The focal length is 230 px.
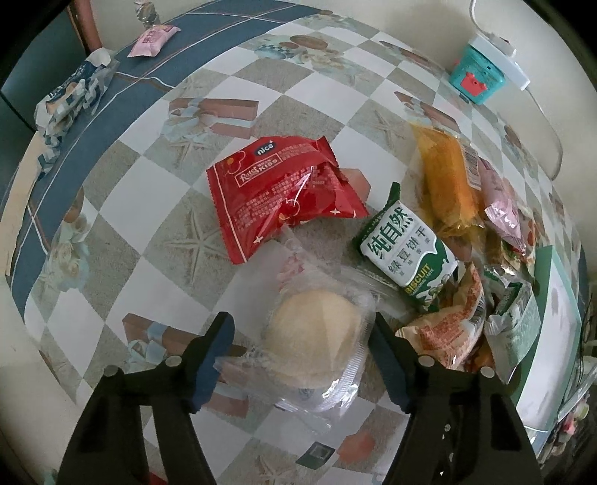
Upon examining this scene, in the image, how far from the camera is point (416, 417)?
0.047m

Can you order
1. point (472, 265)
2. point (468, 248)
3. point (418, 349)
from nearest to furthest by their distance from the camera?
1. point (418, 349)
2. point (472, 265)
3. point (468, 248)

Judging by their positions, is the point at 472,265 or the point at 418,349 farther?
the point at 472,265

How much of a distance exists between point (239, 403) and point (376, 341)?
0.096m

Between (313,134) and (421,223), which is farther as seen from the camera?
(313,134)

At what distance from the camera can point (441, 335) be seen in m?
0.114

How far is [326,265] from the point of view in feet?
0.491

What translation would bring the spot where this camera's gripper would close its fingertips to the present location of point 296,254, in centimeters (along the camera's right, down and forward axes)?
(-0.1, -3.6, 1.8)

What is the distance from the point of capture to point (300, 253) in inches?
5.86

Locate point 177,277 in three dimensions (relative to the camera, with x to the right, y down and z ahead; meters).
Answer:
(-0.080, 0.014, 0.137)

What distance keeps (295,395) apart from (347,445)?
93 millimetres

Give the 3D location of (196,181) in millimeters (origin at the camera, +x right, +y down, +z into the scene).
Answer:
(-75, -55, 151)

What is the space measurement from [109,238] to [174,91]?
0.164m

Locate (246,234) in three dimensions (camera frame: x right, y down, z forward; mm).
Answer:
(-26, -12, 117)

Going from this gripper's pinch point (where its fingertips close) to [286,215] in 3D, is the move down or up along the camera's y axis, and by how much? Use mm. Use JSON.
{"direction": "up", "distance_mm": 58}

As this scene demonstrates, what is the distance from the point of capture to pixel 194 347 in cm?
7.9

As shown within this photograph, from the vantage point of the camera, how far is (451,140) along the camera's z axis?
0.139 m

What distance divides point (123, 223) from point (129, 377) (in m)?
0.127

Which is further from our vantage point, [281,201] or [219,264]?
[219,264]

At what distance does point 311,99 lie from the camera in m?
0.179

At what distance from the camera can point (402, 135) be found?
184 mm

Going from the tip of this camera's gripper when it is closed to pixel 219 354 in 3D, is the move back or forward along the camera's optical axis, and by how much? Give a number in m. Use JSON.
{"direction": "back", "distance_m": 0.043}

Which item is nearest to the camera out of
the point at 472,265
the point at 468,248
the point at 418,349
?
the point at 418,349

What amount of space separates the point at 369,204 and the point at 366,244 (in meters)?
0.045

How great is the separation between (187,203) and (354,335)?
13.6cm

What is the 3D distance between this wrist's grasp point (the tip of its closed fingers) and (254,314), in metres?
0.028

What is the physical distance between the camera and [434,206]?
0.521 feet
